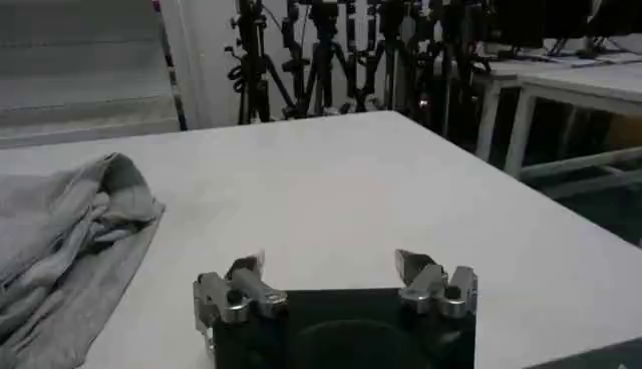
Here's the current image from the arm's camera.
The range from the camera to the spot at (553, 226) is 32.5 cm.
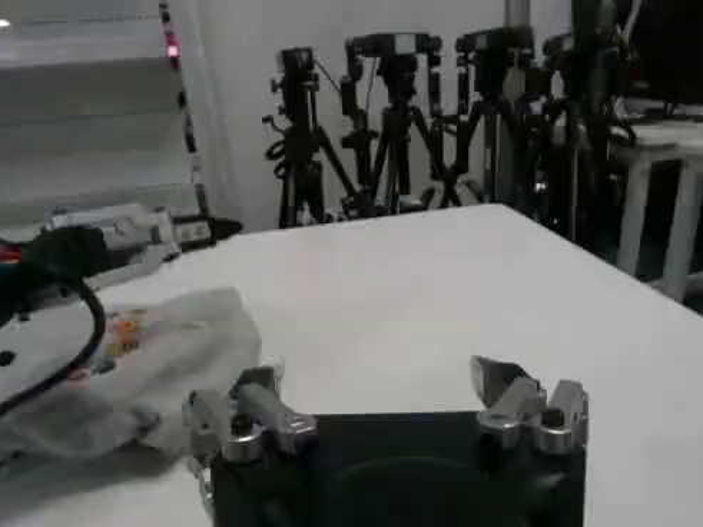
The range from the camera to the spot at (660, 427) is 27.6 cm.
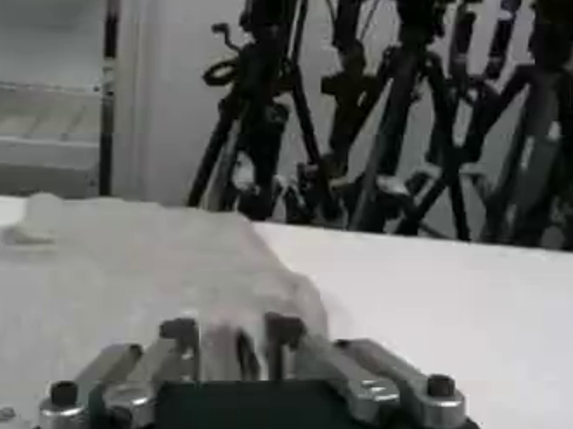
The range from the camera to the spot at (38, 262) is 37.5 cm.
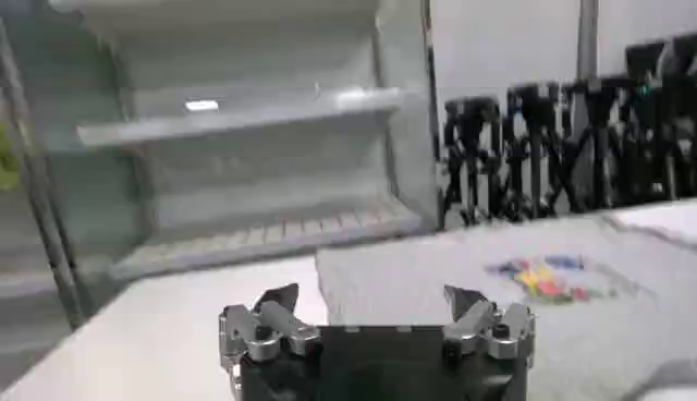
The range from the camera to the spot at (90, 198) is 102.3 cm.
